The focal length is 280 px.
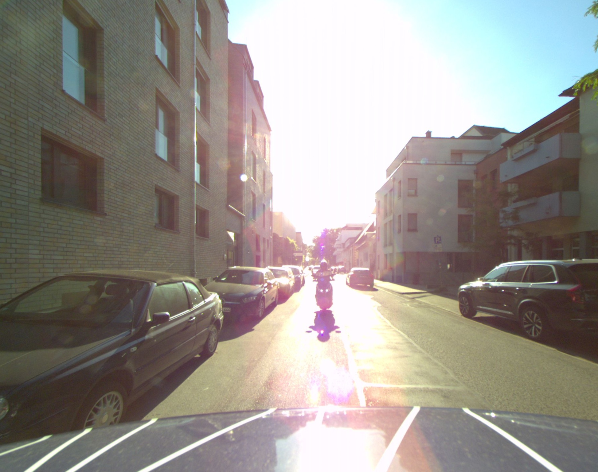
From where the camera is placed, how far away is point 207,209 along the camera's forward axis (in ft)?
41.3

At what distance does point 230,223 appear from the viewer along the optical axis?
52.2 ft

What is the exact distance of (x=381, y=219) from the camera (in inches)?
1191

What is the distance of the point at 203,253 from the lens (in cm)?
1200

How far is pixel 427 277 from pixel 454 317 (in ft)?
46.5

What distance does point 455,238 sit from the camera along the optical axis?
73.3ft

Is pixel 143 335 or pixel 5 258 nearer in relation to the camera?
pixel 143 335

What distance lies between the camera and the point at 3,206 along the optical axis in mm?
4868

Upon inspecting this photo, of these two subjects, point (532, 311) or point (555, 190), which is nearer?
point (532, 311)

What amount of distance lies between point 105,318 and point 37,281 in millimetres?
3398

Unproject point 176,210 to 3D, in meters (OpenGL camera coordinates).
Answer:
(-4.14, 0.82, -10.08)

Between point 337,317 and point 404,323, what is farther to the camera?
point 337,317

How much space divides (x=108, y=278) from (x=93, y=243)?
0.91m

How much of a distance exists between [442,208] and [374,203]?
1123 cm

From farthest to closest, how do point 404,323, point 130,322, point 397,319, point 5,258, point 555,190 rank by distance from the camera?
point 555,190
point 397,319
point 404,323
point 5,258
point 130,322

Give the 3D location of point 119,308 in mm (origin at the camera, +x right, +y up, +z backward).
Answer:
(-1906, -790, -3092)

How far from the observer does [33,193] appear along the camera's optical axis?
532 centimetres

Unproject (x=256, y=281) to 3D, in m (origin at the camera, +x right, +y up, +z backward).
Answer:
(-1.42, -1.58, -9.66)

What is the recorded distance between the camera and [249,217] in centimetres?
1958

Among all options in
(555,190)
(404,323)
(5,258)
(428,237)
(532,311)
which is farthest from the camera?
(428,237)

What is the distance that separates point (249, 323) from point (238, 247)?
1054cm

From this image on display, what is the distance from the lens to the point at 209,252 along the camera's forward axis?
12645mm

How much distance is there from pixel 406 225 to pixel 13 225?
73.0 ft
